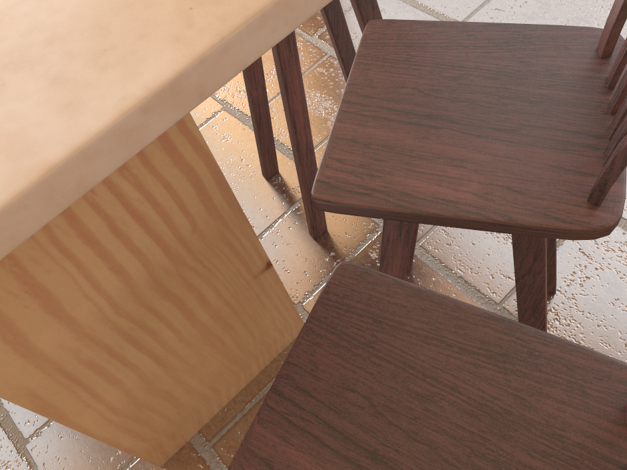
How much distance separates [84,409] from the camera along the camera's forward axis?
120cm

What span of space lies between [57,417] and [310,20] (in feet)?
5.91

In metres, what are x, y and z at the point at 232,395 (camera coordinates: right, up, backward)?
(-0.22, -0.44, -1.62)

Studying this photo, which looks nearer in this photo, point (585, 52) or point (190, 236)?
point (585, 52)

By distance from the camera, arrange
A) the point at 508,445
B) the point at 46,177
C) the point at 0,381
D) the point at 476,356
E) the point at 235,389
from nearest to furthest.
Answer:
the point at 46,177 → the point at 508,445 → the point at 476,356 → the point at 0,381 → the point at 235,389

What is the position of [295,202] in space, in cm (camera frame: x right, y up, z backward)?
(-6, 11, -193)

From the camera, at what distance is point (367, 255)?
5.83ft

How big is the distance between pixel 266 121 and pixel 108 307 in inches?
34.9

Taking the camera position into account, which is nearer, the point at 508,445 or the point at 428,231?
the point at 508,445

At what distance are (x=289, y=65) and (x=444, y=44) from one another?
1.57 ft

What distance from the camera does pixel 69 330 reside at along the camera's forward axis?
41.0 inches

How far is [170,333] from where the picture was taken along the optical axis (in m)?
1.25

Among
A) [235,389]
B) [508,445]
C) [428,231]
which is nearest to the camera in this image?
[508,445]

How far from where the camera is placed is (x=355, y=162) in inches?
34.8

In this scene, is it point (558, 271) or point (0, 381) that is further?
point (558, 271)

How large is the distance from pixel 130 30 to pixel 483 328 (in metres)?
0.51

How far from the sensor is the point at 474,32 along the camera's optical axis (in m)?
0.97

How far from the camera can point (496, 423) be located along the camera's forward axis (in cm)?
65

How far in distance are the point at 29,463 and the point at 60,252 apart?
1024mm

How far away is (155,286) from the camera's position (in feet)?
3.71

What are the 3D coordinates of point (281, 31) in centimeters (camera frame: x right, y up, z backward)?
(-3, 17, -50)

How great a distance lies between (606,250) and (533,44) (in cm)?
91

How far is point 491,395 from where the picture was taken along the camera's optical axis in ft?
2.20
